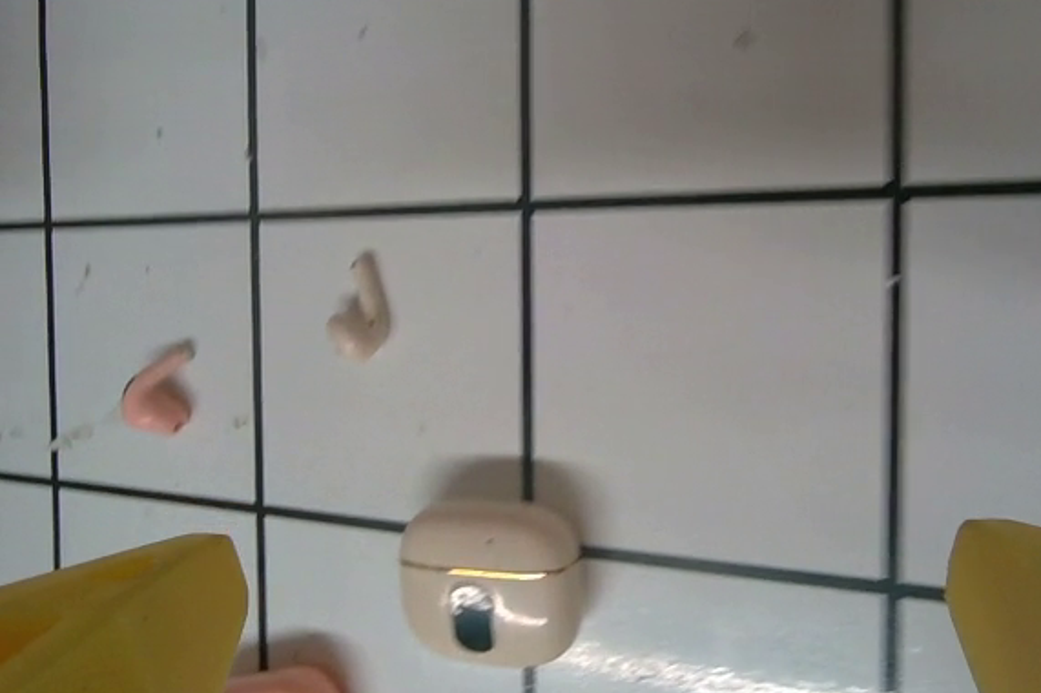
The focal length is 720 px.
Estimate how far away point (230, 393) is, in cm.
24.8
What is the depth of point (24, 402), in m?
0.282
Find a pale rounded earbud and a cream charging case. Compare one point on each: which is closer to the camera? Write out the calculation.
Pale rounded earbud: at (360, 329), depth ≈ 22.6 cm
Cream charging case: at (493, 589), depth ≈ 19.5 cm
Compare the depths: 19.5 < 22.6
Closer to the camera: cream charging case
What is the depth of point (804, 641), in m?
0.189
